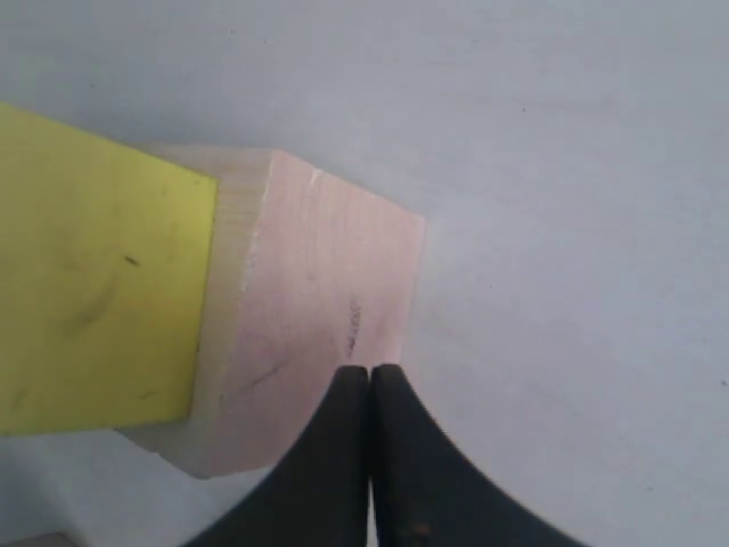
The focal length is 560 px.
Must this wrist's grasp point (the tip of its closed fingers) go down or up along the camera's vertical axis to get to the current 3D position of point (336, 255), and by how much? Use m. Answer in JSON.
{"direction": "up", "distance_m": 0.033}

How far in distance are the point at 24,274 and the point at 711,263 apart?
160 millimetres

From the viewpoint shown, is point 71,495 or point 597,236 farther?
point 71,495

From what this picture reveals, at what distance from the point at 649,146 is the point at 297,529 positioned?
0.480 feet

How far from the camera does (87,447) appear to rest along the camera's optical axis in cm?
29.5

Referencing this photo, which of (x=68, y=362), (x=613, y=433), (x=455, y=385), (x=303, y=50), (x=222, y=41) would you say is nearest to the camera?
(x=68, y=362)

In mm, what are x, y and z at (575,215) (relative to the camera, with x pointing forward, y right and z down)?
(170, 64, -11)

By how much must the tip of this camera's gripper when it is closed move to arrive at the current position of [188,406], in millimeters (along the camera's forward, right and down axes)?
(13, -43, 3)

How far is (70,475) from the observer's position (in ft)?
0.982

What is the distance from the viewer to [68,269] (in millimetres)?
112

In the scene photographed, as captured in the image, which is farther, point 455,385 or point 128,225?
point 455,385

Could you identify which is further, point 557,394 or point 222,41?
point 222,41

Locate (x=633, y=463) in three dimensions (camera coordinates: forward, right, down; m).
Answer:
(0.151, 0.072, 0.056)

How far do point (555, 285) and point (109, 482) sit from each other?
0.773 ft

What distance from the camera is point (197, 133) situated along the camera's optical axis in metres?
0.281

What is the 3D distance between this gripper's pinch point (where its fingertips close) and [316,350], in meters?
0.039

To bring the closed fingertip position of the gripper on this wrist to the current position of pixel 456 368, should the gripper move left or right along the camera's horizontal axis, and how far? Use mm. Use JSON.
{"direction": "right", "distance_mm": 29}

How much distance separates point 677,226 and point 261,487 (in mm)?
133

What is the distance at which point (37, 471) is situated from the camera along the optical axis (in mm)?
318

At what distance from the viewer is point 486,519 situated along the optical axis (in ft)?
0.215

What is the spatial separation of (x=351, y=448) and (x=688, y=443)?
106mm

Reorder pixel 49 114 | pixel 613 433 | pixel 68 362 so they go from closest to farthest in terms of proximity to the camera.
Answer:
pixel 68 362
pixel 613 433
pixel 49 114

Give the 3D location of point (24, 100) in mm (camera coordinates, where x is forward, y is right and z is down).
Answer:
(404, -241, -108)

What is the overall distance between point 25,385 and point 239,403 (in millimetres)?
46

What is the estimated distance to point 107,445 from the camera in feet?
0.936

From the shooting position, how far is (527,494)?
16.5 centimetres

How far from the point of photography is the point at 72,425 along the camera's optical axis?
112 millimetres
